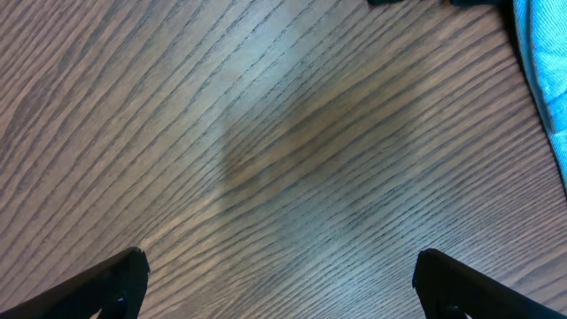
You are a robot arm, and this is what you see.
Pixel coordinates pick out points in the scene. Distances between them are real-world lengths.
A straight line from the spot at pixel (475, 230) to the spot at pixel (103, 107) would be 247 mm long.
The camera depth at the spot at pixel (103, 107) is 180 mm.
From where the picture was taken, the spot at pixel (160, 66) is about 171 mm away.
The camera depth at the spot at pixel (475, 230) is 179 mm.
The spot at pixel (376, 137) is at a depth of 170 mm.
